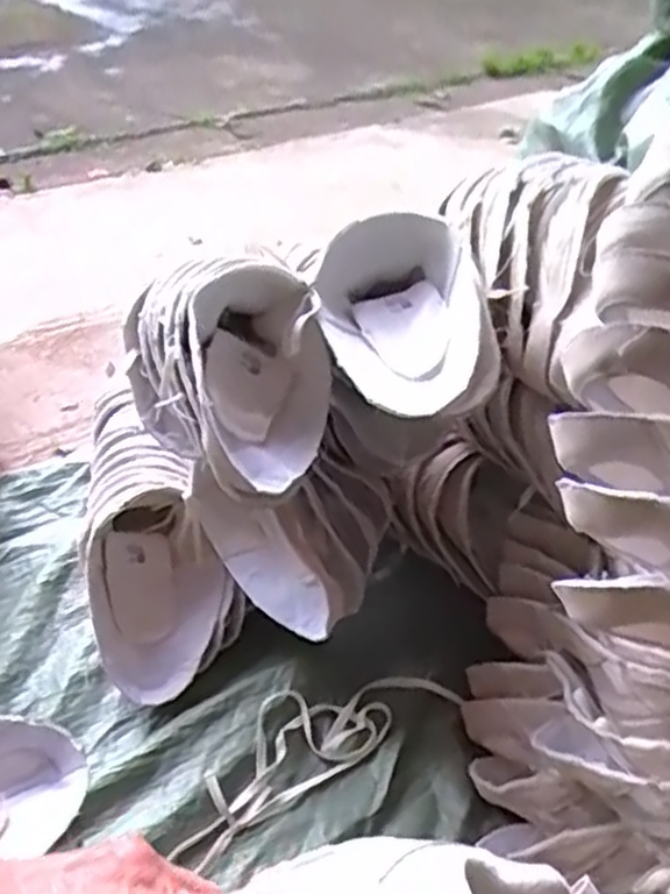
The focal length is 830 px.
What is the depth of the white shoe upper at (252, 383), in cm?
72.3
